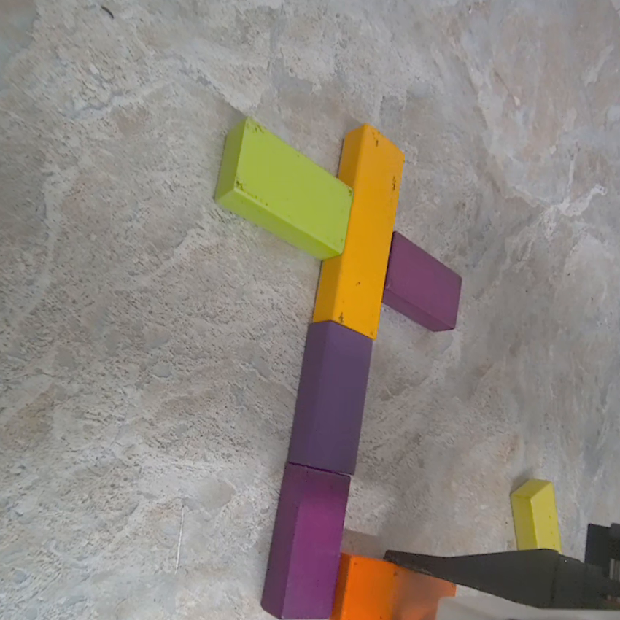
Grasp planning: width of the short purple block seen at (421, 281), in cm? No need to be exact. Say it as you would aloud. -> Three centimetres.
Figure out the length of the lime block seen at (284, 190). I need it in cm. No need to be exact. Say it as you would aloud. -> Six centimetres.
I need the width of the lime block seen at (284, 190). I need it in cm. No need to be exact. Say it as you would aloud. -> Three centimetres.
Tell which is farther away: the short purple block seen at (421, 281) or the lime block seen at (284, 190). -> The short purple block.
Report the depth value at the amber block seen at (360, 233). I need it in cm. No need to be exact. Say it as you would aloud. -> Twenty-two centimetres.
